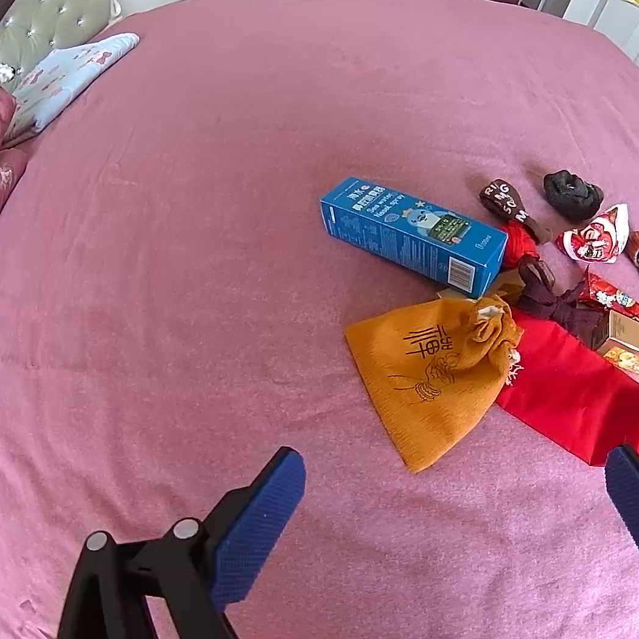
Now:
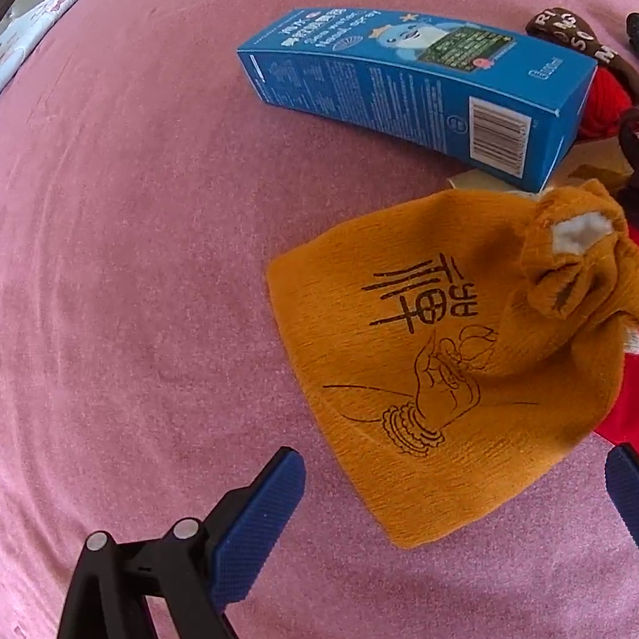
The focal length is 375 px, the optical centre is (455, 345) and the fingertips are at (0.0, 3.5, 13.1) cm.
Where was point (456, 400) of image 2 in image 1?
[443, 381]
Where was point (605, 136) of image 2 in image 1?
[516, 266]
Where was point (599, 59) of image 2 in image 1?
[517, 220]
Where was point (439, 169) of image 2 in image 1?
[432, 287]
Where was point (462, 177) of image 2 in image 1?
[444, 291]
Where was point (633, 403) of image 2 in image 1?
[531, 397]
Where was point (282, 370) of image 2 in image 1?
[352, 380]
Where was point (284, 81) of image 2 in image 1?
[349, 227]
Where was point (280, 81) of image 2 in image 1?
[347, 226]
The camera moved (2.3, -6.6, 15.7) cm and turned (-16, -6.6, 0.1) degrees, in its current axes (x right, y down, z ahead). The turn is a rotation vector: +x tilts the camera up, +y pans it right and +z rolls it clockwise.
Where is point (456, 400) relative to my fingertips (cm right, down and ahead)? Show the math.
In image 1: (443, 381)
Lens distortion: small
Without the rotation = (443, 381) rotated by (16, 6.6, -0.1) degrees = (487, 275)
Shift in y = 275 - 400 = -125 px
Pixels from centre = 275 - 345 = -70 px
Depth = (focal length * move down - pixels from centre * move ahead) / shift = (375 * (-6.6) - (-70) * 15.7) / (-125) = (-2475 - (-1099)) / (-125) = -1376 / (-125) = 11.0 cm
Right of the camera = (x - centre x) * depth / focal length = (456 - 455) * 11.0 / 375 = 0.0 cm
Down from the camera = (y - centre y) * depth / focal length = (400 - 345) * 11.0 / 375 = 1.6 cm
Offset = (right, down, depth) - fingertips = (0.0, 1.6, 11.0) - (0.0, 3.5, 13.1) = (0.0, -1.9, -2.1) cm
Between the fingers? no
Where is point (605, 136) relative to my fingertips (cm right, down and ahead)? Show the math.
In image 1: (516, 266)
Lens distortion: too large to triangulate
Depth ≈ 15.7 cm
Right of the camera ≈ 7.6 cm
Down from the camera ≈ -10.6 cm
Offset = (right, down, depth) - fingertips = (7.6, -10.6, 15.7) - (0.0, 3.5, 13.1) = (7.6, -14.1, 2.6) cm
Between the fingers? no
